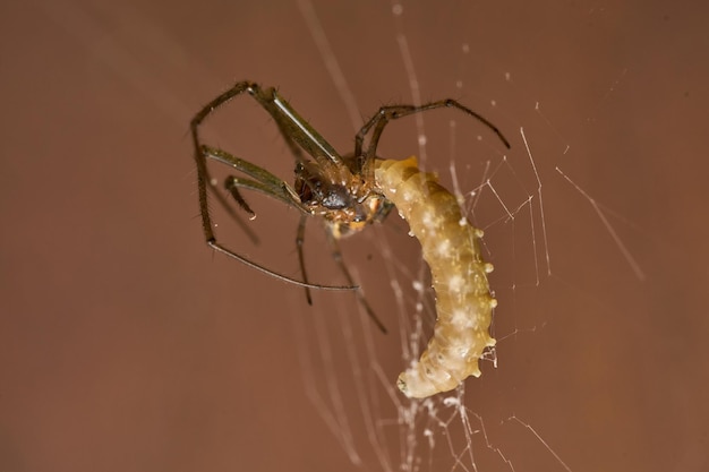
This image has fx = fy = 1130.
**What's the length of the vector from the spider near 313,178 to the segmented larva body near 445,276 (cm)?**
1.0

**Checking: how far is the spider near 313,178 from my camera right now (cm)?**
5.3

